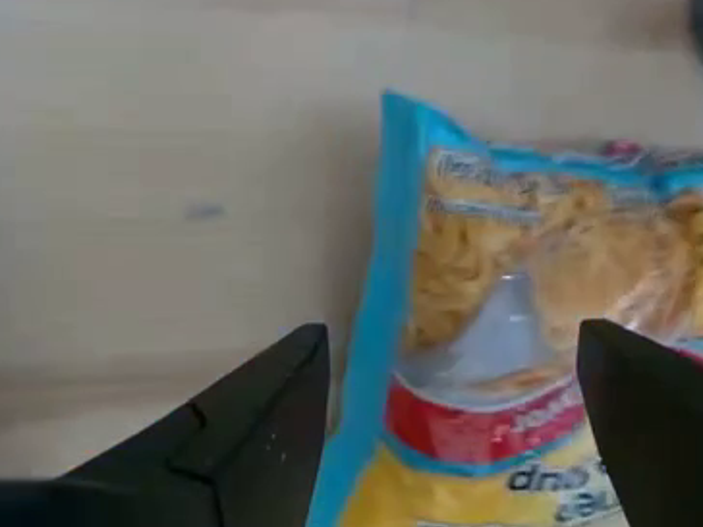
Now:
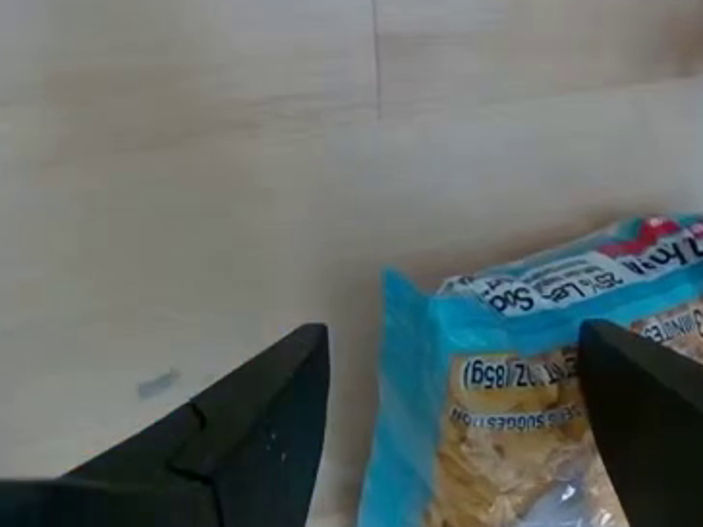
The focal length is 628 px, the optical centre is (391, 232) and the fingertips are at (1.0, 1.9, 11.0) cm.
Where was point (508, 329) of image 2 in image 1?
[483, 147]
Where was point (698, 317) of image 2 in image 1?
[647, 209]
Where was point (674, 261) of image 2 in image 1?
[630, 163]
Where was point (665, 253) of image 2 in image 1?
[625, 160]
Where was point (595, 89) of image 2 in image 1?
[579, 43]
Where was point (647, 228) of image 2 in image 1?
[614, 147]
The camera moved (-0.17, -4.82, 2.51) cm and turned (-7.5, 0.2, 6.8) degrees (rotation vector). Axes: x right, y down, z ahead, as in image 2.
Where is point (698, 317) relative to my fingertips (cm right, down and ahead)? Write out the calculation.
Match in image 1: (647, 209)
Lens distortion: small
Corrected for the turn = (647, 209) rotated by (7.5, -0.2, -6.8) degrees = (639, 95)
Parallax in y = 95 - 317 = -222 px
Pixels from centre = 95 - 232 = -137 px
Depth = (focal length · move down - pixels from centre · move ahead) / parallax = (628 · (-4.82) - (-137) · 2.51) / (-222) = (-3026.96 - (-343.87)) / (-222) = -2683.09 / (-222) = 12.1 cm
Right of the camera = (x - centre x) · depth / focal length = (698 - 391) · 12.1 / 628 = 5.9 cm
Down from the camera = (y - centre y) · depth / focal length = (317 - 232) · 12.1 / 628 = 1.6 cm
From the fingertips = (right, down, depth) - fingertips = (5.9, 1.6, 12.1) - (1.0, 1.9, 11.0) = (4.9, -0.3, 1.1) cm
If I closed now, would that point be between the fingertips? maybe
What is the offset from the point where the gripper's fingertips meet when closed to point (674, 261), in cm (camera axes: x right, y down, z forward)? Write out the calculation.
Match in image 1: (630, 163)
Lens distortion: small
Corrected for the turn = (630, 163) rotated by (7.5, -0.2, -6.8) degrees = (619, 50)
Parallax in y = 50 - 261 = -211 px
Pixels from centre = 50 - 232 = -182 px
Depth = (focal length · move down - pixels from centre · move ahead) / parallax = (628 · (-4.82) - (-182) · 2.51) / (-211) = (-3026.96 - (-456.82)) / (-211) = -2570.14 / (-211) = 12.2 cm
Right of the camera = (x - centre x) · depth / focal length = (674 - 391) · 12.2 / 628 = 5.5 cm
Down from the camera = (y - centre y) · depth / focal length = (261 - 232) · 12.2 / 628 = 0.6 cm
From the fingertips = (right, down, depth) - fingertips = (5.5, 0.6, 12.2) - (1.0, 1.9, 11.0) = (4.5, -1.3, 1.2) cm
If I closed now, would that point be between the fingertips? no
